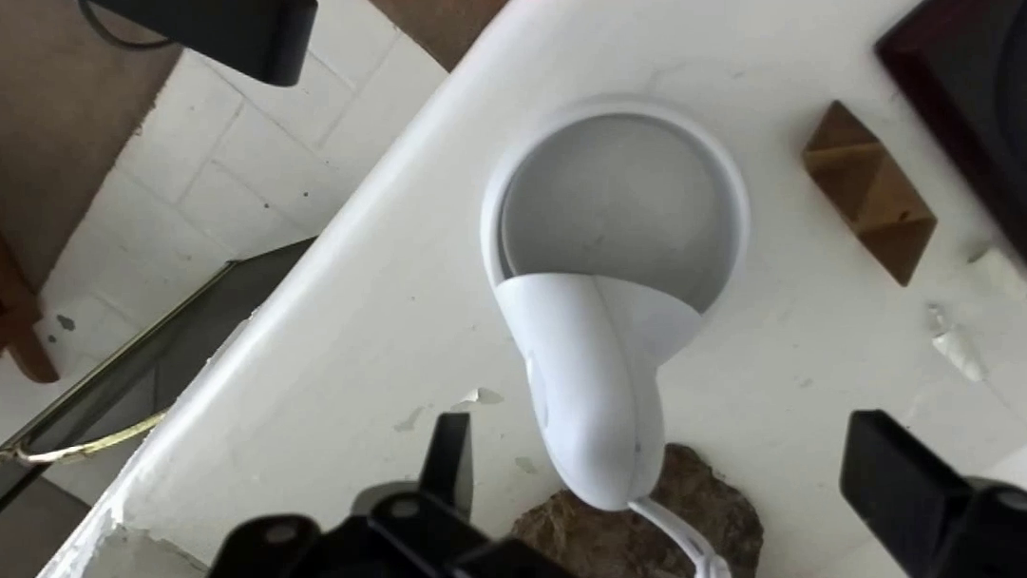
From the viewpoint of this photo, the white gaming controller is 17.2 cm away.
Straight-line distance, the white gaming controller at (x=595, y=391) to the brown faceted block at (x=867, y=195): 12.8 cm.
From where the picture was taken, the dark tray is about 23.4 cm away.
